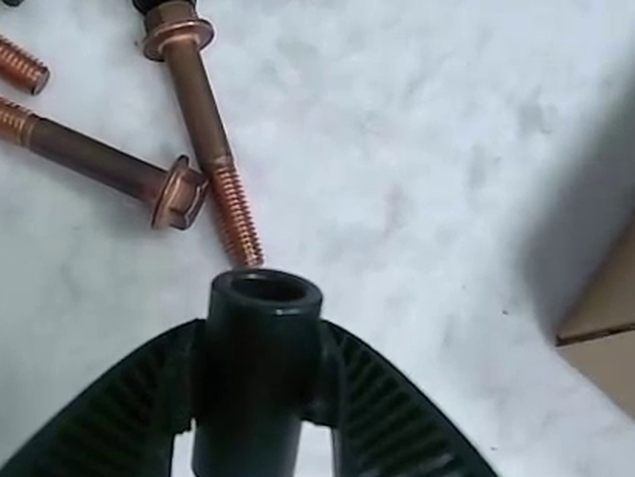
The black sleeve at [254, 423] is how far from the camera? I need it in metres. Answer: approximately 0.120 metres
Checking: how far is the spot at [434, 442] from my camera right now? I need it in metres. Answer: approximately 0.100 metres
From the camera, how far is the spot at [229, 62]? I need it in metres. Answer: approximately 0.205 metres
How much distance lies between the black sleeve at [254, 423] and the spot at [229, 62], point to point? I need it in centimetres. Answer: approximately 12.0 centimetres
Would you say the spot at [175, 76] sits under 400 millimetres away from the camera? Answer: yes
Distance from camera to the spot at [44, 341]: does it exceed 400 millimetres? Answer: no
